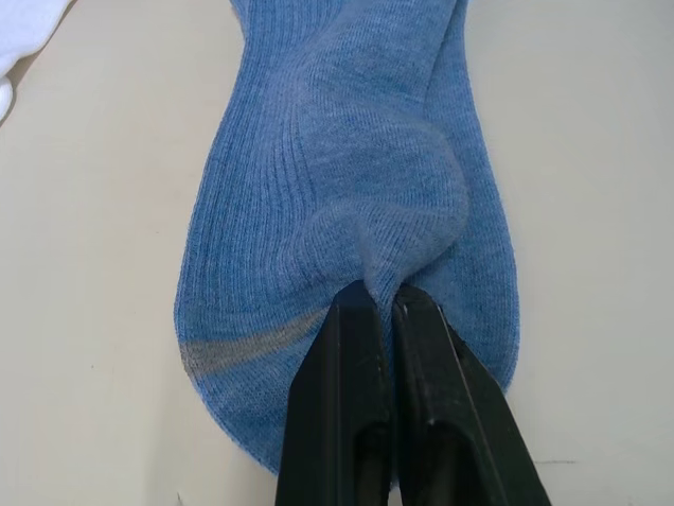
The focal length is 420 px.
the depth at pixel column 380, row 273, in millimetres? about 88 mm
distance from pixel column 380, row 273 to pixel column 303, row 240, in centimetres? about 2.6 cm
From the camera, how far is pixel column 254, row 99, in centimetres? about 14.3 cm
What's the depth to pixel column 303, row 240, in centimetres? about 10.6 cm
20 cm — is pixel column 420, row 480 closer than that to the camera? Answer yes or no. yes
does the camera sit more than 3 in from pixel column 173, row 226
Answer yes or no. yes
